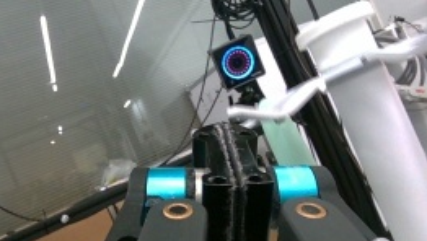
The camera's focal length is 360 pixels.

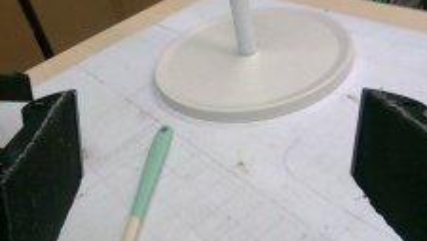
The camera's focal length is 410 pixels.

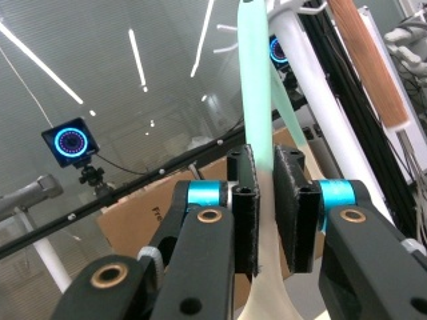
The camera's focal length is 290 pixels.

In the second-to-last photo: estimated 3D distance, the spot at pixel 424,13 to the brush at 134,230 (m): 0.40
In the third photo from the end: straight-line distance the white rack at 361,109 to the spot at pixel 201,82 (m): 2.63
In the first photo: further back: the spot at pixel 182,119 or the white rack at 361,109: spot at pixel 182,119
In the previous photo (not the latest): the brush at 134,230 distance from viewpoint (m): 0.29
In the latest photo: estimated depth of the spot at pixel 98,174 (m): 1.04
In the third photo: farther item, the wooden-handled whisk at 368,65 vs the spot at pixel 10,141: spot at pixel 10,141
